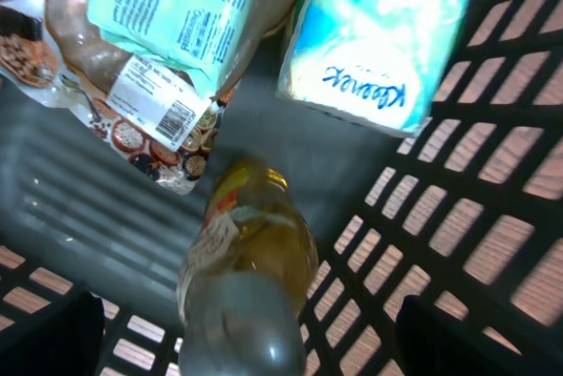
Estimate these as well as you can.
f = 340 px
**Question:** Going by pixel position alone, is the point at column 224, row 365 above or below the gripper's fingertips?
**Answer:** Below.

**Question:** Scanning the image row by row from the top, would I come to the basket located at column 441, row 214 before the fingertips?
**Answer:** Yes.

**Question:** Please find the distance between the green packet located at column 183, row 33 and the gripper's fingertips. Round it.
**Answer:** Approximately 13 centimeters.

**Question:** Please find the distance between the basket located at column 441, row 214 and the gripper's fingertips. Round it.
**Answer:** Approximately 11 centimeters.

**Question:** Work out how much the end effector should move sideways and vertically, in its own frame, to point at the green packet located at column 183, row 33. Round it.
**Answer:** 3 centimeters to the left, 7 centimeters up.

